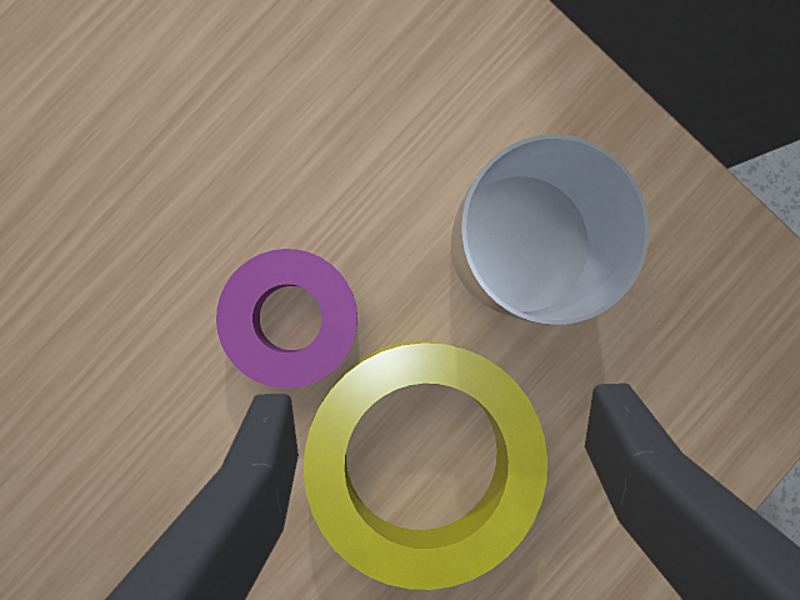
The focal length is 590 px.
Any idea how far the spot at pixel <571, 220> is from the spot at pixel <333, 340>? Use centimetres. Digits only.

13

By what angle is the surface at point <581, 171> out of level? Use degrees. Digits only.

86

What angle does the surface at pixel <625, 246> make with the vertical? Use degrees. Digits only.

2

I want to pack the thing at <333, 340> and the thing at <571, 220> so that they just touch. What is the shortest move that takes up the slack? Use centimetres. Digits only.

5

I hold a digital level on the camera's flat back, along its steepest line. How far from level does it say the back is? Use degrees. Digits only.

4

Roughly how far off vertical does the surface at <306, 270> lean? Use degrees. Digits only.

90

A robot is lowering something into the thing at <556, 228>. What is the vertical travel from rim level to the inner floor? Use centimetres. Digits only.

5

